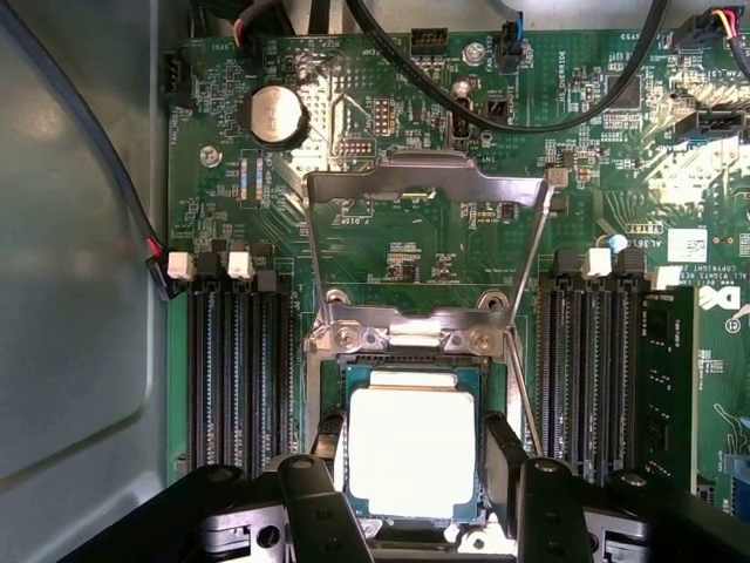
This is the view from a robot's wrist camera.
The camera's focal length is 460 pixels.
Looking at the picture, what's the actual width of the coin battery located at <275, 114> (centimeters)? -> 2.1 cm.
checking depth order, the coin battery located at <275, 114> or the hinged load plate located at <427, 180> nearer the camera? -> The hinged load plate.
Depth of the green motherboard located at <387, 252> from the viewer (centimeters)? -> 16.4 cm.
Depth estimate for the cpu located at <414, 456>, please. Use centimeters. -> 15.6 cm.
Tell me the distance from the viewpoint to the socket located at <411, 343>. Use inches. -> 6.2 in.
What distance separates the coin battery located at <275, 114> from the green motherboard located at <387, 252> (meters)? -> 0.062 m.
